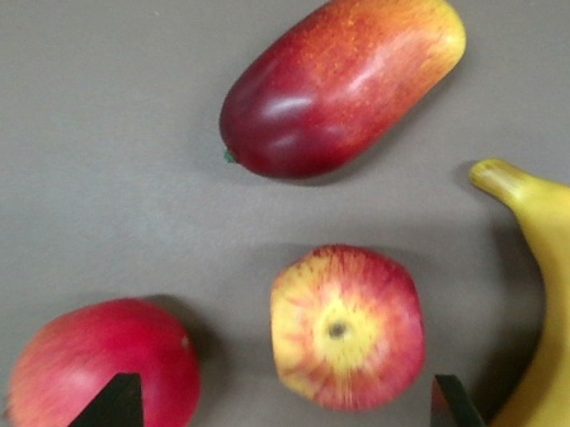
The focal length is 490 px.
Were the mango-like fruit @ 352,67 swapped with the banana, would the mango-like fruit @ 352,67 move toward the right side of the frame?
yes
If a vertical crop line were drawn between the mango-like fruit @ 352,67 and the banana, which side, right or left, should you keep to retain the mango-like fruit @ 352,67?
left
